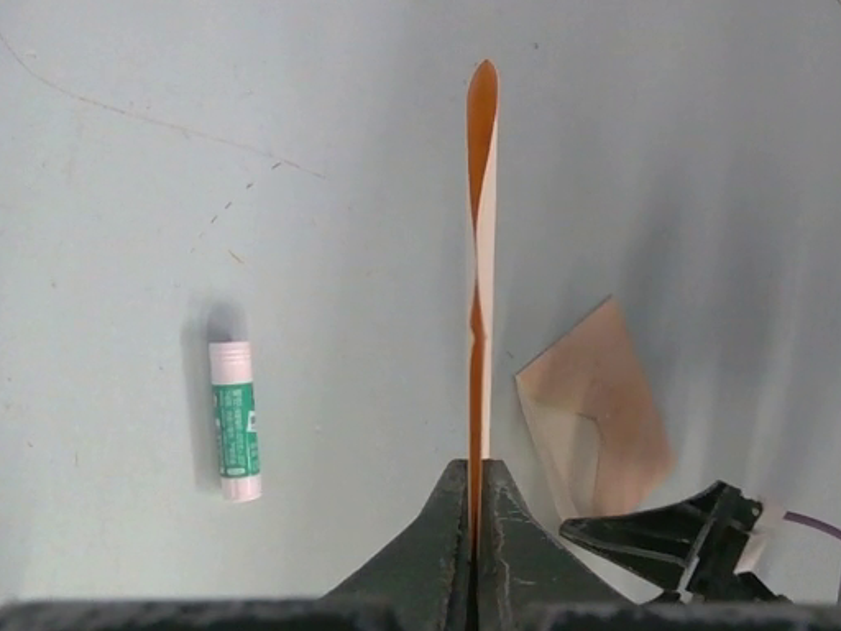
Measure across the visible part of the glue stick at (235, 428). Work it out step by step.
Actual span ≈ 8.1 cm
Opposite edges: (228, 341), (242, 502)
Apparent span = √((242 − 228)² + (502 − 341)²) = 162 px
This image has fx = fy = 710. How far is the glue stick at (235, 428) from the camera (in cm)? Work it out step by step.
Depth = focal length × actual span / apparent span = 710 × 8.1 / 162 = 35.5 cm
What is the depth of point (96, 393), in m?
0.33
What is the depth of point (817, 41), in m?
0.72
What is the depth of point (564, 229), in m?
0.51
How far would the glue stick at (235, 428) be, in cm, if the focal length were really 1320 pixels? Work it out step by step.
Depth = focal length × actual span / apparent span = 1320 × 8.1 / 162 = 66.0 cm
